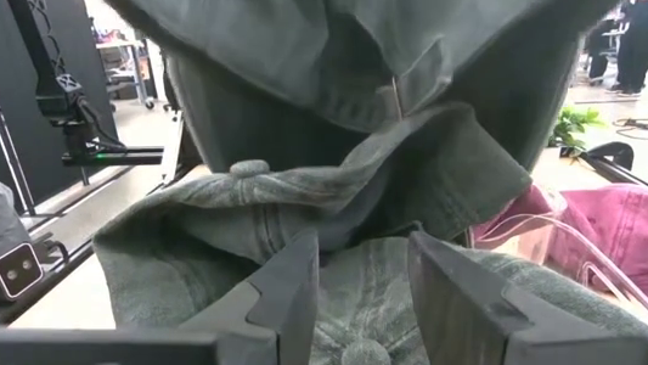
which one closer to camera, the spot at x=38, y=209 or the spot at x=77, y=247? spot at x=77, y=247
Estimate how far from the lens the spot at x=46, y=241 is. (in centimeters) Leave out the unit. 44.5
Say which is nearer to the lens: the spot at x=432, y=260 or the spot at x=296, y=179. spot at x=432, y=260
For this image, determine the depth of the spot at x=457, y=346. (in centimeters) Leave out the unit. 7.4
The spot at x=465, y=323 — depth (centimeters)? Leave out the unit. 7.1
